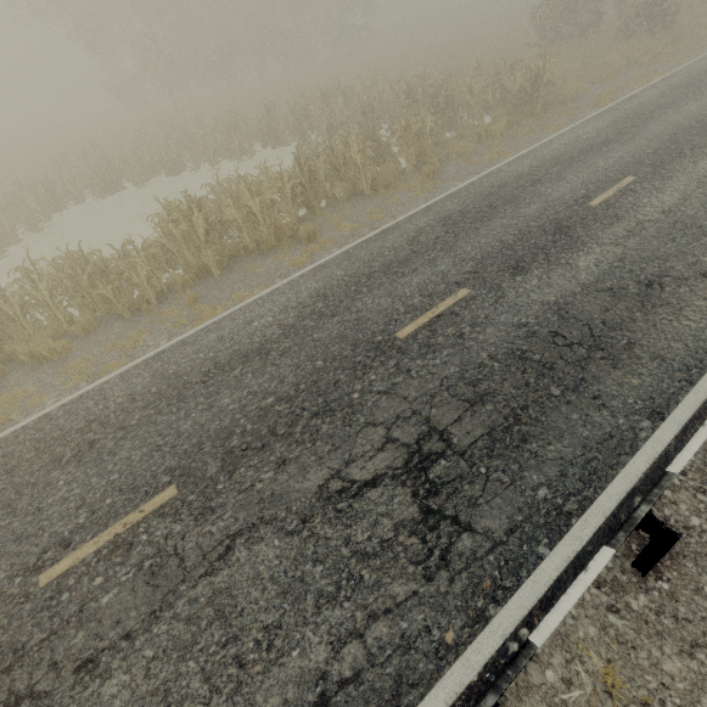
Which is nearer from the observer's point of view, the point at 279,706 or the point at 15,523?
the point at 279,706

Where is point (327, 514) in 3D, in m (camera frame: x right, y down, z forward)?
(-0.31, 1.90, 4.52)

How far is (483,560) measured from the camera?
3.96m

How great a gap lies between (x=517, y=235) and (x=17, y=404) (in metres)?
10.8

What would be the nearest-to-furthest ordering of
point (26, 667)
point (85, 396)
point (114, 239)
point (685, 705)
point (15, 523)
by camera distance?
point (685, 705)
point (26, 667)
point (15, 523)
point (85, 396)
point (114, 239)

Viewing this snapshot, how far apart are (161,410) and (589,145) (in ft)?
43.6

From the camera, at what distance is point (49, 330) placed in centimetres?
898

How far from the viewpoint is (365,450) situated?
5076 millimetres

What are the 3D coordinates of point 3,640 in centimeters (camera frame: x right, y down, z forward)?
(-380, 312, 398)

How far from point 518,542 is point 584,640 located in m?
0.91

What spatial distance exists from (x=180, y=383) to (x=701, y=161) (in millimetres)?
12625

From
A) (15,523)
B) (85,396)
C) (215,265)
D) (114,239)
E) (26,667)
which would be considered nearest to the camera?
(26,667)

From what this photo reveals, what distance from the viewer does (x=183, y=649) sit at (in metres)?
3.70

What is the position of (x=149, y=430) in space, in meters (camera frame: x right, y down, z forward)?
(-3.25, 1.22, 6.01)

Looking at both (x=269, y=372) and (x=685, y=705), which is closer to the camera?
(x=685, y=705)

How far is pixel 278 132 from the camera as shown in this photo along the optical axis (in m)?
19.9

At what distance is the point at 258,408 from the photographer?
596 centimetres

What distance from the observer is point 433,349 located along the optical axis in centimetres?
630

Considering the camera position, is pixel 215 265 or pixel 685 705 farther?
pixel 215 265

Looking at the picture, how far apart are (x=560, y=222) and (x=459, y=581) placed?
7.73 metres

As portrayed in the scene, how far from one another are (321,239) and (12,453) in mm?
8150
